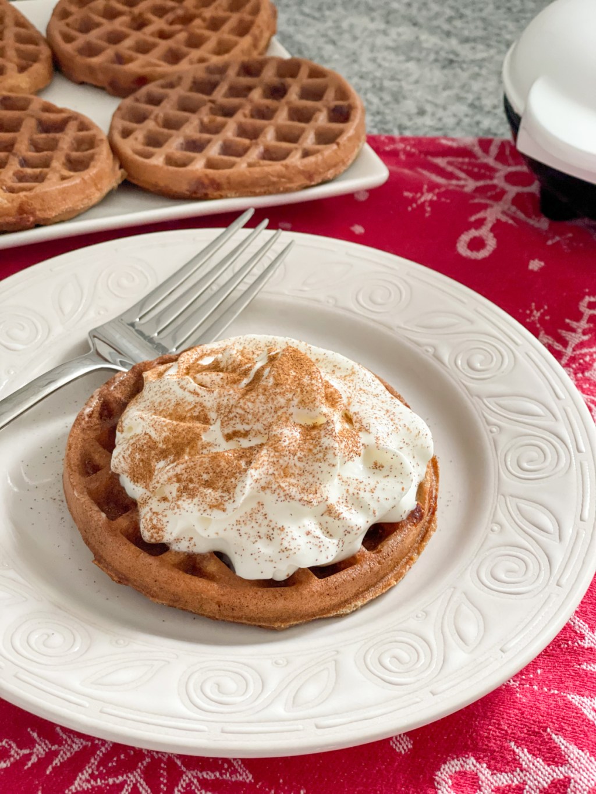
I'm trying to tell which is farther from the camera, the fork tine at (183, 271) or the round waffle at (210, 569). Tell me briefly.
Farther: the fork tine
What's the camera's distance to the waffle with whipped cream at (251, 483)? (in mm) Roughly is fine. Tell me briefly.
Depth: 316 mm.
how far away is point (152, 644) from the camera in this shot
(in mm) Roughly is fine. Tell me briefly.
Maybe 308 mm.
